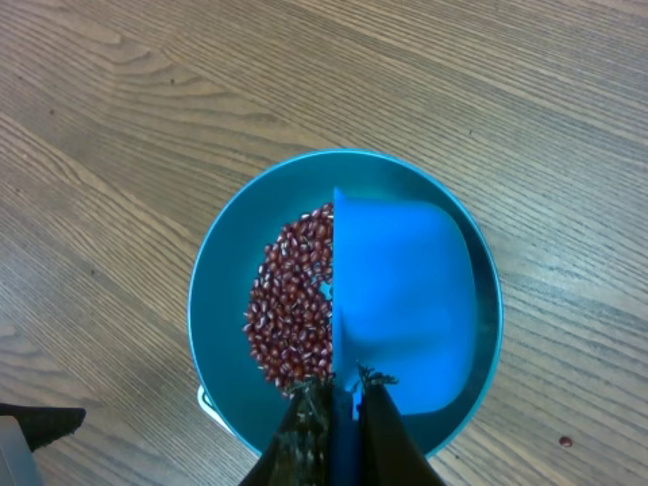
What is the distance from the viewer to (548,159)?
0.292 metres

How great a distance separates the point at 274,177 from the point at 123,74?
0.261 metres

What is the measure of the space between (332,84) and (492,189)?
0.151 metres

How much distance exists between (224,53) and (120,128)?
11.9 centimetres

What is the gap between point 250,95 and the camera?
37.3 centimetres

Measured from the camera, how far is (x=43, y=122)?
442 mm

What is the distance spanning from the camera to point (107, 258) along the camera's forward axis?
0.400 m

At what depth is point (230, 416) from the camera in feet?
0.776

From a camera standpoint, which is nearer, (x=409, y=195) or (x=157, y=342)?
(x=409, y=195)

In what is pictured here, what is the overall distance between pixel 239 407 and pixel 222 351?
3.3 cm

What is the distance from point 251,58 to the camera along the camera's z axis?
0.377 meters

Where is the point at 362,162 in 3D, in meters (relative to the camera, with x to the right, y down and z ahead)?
(0.021, -0.043, 0.234)

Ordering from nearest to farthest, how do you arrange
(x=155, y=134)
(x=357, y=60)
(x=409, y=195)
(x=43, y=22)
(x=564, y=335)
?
(x=409, y=195)
(x=564, y=335)
(x=357, y=60)
(x=155, y=134)
(x=43, y=22)

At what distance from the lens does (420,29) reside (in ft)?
1.091

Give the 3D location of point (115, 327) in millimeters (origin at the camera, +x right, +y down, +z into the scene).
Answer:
(-179, 73, 390)

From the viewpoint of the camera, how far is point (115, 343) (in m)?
0.388

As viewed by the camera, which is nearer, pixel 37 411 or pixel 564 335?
pixel 37 411

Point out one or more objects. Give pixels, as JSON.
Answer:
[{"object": "scoop", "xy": [400, 304]}]
